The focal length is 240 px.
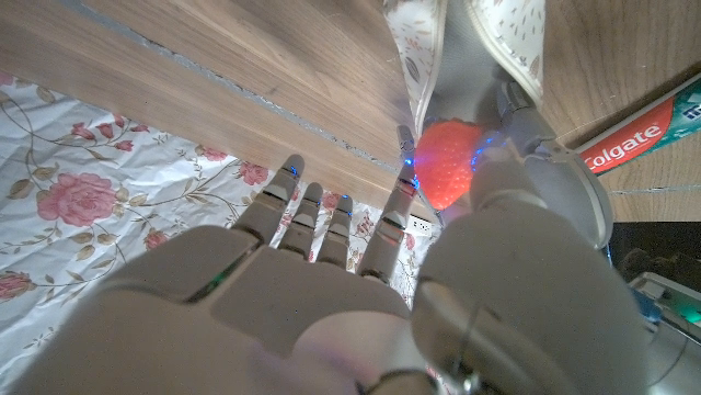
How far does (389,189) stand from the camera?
22.63 inches

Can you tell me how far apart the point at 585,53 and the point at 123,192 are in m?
0.623

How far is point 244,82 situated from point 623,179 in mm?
523

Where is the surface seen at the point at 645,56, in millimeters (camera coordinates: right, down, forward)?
(209, -99, 176)

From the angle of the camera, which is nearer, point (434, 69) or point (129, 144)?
point (434, 69)

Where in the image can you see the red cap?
[448,165]

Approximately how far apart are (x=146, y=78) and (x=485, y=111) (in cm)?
40.0

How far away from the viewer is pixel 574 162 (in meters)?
0.158

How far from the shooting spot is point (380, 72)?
0.233 m

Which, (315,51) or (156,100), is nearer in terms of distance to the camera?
(315,51)

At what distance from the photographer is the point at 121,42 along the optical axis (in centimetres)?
25.0

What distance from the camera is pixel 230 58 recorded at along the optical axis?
9.70 inches

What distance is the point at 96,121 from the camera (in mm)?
408

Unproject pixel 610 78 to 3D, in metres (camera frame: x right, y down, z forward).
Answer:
(0.207, -0.095, 0.199)

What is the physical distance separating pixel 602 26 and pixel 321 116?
26.2 centimetres

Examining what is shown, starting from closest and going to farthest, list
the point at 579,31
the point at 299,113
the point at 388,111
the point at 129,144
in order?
the point at 579,31 < the point at 388,111 < the point at 299,113 < the point at 129,144

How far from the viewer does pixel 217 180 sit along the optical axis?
514mm

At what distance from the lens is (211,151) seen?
50.7 cm
